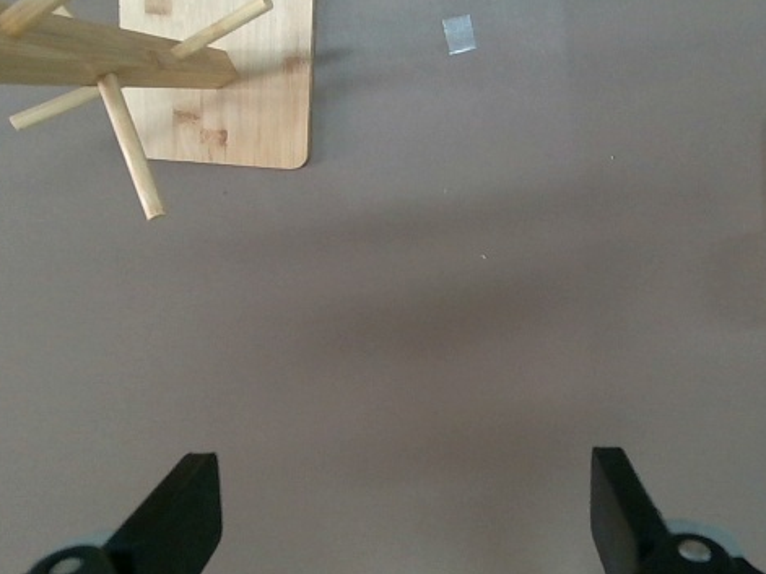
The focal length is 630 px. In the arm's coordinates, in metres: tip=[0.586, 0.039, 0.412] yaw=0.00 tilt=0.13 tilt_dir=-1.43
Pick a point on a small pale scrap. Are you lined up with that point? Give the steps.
Small pale scrap: pixel (461, 36)
Where the gripper would land: (428, 195)
Error right in the image ≈ 0.031 m
Error up in the image ≈ 0.138 m
Image right, in the arm's axes = (cos(yaw), sin(yaw)) = (cos(0.00), sin(0.00)) = (1.000, 0.000)
Image up, in the arm's axes = (-sin(yaw), cos(yaw)) = (0.000, 1.000)
Move = error right × image right + error up × image up = 0.031 × (1.000, 0.000) + 0.138 × (0.000, 1.000) = (0.031, 0.138) m
New position = tip + move = (0.586, 0.039) + (0.031, 0.138) = (0.617, 0.177) m
Length of the move = √(0.031² + 0.138²) = 0.141 m
Lined up (within 0.02 m)? 0.141 ≥ 0.02, so no
